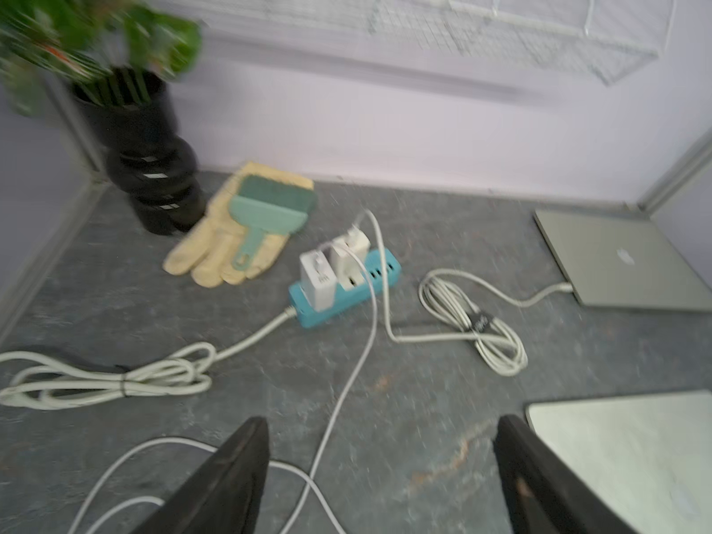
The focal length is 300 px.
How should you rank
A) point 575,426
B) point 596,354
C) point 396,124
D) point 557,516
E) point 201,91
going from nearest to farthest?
1. point 557,516
2. point 575,426
3. point 596,354
4. point 201,91
5. point 396,124

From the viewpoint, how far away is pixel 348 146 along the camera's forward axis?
569mm

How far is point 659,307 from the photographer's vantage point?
487mm

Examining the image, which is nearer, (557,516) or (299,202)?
(557,516)

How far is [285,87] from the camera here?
0.489 m

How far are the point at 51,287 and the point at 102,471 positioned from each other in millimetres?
230

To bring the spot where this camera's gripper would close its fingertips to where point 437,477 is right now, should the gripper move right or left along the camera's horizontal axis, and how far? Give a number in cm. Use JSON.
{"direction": "right", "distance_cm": 8.1}

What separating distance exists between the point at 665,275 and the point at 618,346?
0.226 metres

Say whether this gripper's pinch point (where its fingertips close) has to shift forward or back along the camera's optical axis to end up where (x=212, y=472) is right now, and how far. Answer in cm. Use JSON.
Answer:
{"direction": "back", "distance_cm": 2.3}

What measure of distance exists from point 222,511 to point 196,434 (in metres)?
0.297

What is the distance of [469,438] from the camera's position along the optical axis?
343 millimetres

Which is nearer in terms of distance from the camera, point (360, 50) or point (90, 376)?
point (90, 376)

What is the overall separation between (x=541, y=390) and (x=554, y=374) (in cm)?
3.6

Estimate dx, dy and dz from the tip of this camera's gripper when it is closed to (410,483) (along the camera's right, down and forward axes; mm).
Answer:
(52, 162, 216)

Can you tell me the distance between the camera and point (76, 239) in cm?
43.6

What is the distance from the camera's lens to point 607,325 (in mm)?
461

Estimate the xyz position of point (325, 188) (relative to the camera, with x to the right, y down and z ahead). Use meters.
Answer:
(-0.056, -0.140, 0.568)

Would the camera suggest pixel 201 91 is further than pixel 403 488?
Yes

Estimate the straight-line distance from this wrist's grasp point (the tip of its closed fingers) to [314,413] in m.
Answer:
0.271

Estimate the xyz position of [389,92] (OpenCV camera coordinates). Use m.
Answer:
(0.059, -0.277, 0.502)

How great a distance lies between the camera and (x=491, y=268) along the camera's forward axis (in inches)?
19.81

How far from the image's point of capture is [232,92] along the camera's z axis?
48.8 cm

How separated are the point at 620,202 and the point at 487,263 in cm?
50.3

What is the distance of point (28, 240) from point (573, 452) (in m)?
0.740

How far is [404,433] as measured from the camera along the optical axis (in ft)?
1.113

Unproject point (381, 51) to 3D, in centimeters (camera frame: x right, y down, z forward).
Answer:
(4.0, -31.2, 45.7)

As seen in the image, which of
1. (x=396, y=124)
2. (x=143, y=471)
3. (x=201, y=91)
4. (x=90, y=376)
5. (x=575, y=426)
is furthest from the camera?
(x=396, y=124)
